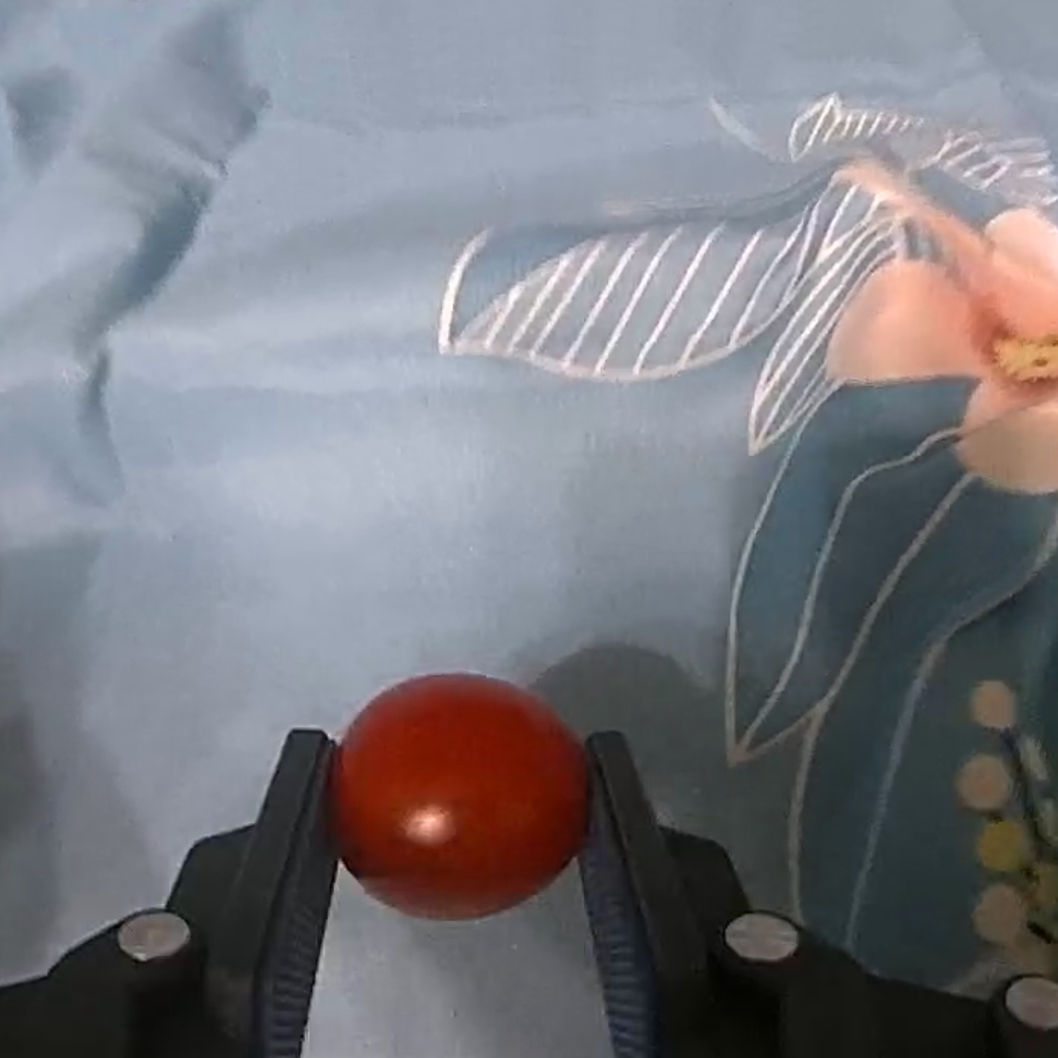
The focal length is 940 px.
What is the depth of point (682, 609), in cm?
16.9
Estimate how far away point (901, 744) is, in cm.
12.1
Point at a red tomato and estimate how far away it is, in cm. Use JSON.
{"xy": [458, 798], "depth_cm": 10.2}
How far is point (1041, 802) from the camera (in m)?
0.106
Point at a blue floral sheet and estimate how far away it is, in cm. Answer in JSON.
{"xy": [308, 290], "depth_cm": 19.8}
